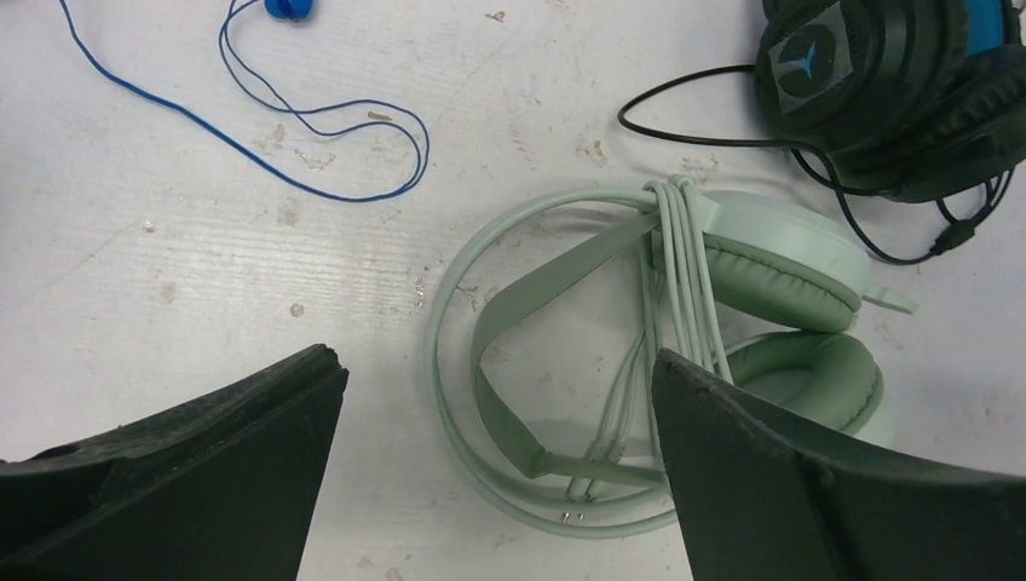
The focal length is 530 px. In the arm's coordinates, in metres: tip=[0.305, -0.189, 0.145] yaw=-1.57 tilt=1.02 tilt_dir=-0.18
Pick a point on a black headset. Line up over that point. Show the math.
Black headset: pixel (892, 78)
Going straight down, the gripper lands at: (430, 354)
Error right in the picture ≈ 0.214 m
Error up in the picture ≈ 0.139 m
Picture right, in the arm's axes = (cos(yaw), sin(yaw)) = (cos(-1.57), sin(-1.57)) = (0.001, -1.000)
Picture up, in the arm's axes = (-sin(yaw), cos(yaw)) = (1.000, 0.001)
Move = error right × picture right + error up × picture up = 0.214 × (0.001, -1.000) + 0.139 × (1.000, 0.001) = (0.139, -0.214) m
Goal = tip + move = (0.305, -0.189) + (0.139, -0.214) = (0.444, -0.403) m
Length of the move = √(0.139² + (-0.214)²) = 0.255 m
Lined up already (within 0.02 m)? 0.255 ≥ 0.02, so no
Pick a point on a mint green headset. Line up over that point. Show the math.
Mint green headset: pixel (736, 248)
Going straight down, the gripper lands at: (430, 354)
Error right in the picture ≈ 0.124 m
Error up in the picture ≈ 0.049 m
Picture right, in the arm's axes = (cos(yaw), sin(yaw)) = (cos(-1.57), sin(-1.57)) = (0.001, -1.000)
Picture up, in the arm's axes = (-sin(yaw), cos(yaw)) = (1.000, 0.001)
Move = error right × picture right + error up × picture up = 0.124 × (0.001, -1.000) + 0.049 × (1.000, 0.001) = (0.049, -0.124) m
Goal = tip + move = (0.305, -0.189) + (0.049, -0.124) = (0.354, -0.313) m
Length of the move = √(0.049² + (-0.124)²) = 0.133 m
Lined up already (within 0.02 m)? 0.133 ≥ 0.02, so no
